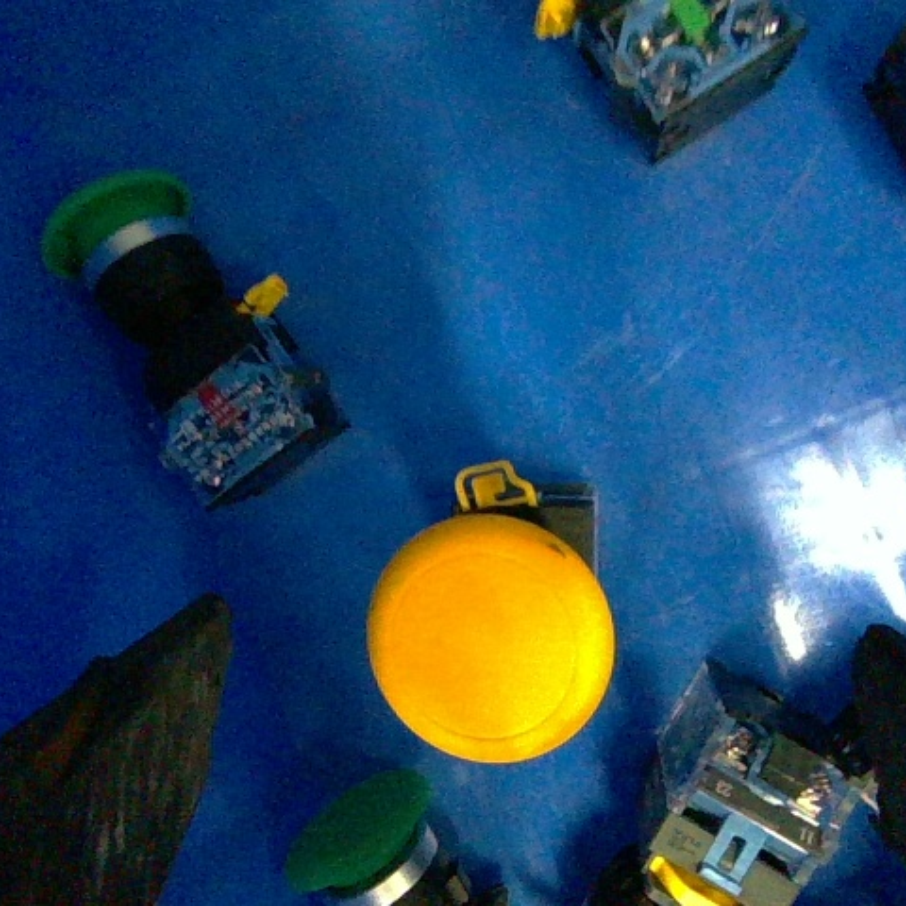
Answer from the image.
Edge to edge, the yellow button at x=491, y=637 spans 37 millimeters.
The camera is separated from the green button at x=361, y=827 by 172 millimeters.
